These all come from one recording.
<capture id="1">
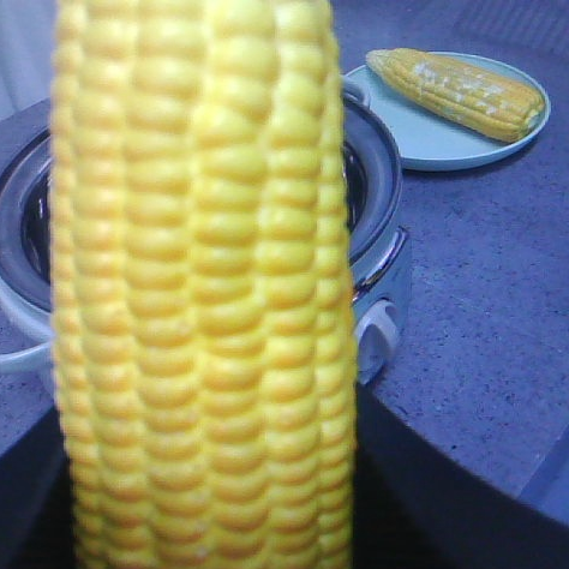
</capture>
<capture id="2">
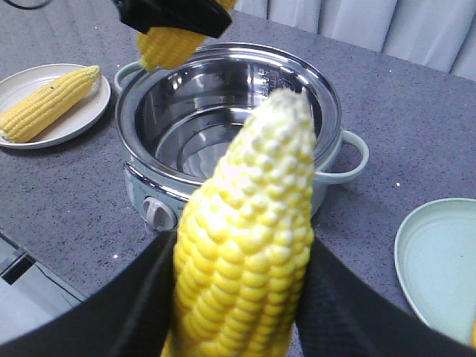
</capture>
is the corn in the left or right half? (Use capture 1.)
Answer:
right
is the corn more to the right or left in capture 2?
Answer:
left
